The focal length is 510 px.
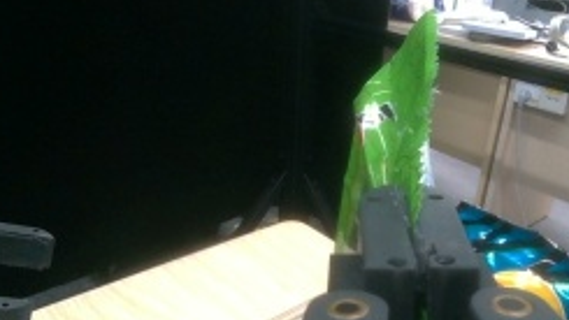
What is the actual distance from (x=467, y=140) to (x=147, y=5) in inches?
42.46

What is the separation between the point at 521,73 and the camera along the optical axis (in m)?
1.01

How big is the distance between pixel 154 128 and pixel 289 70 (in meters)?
0.41

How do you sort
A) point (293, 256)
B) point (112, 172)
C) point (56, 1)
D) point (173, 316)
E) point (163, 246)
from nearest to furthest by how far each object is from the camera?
point (173, 316), point (293, 256), point (56, 1), point (112, 172), point (163, 246)

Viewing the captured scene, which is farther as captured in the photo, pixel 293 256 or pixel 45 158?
pixel 45 158

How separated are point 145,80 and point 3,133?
332 millimetres

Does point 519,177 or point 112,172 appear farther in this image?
point 519,177

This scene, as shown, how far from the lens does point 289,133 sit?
5.148ft

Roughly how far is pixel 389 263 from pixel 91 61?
1285 mm

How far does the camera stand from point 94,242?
137.2 centimetres

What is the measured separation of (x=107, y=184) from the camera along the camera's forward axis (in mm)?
1354

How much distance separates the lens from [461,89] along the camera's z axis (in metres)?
1.67

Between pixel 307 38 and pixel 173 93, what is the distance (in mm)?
401

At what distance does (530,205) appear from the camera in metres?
1.87

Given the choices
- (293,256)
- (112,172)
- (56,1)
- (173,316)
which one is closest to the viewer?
(173,316)

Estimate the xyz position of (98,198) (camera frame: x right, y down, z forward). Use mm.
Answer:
(-464, 100, 1348)

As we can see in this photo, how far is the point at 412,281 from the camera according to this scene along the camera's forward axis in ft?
0.25

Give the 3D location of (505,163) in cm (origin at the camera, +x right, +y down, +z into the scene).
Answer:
(73.6, 1.0, 160.6)

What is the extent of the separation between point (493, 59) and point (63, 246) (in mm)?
1125

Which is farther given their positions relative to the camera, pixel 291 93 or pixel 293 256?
pixel 291 93

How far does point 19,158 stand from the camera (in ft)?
4.03

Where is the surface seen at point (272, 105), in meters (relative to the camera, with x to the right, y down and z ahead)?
(-0.029, -0.162, 1.553)

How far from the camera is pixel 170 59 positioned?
1.36 meters
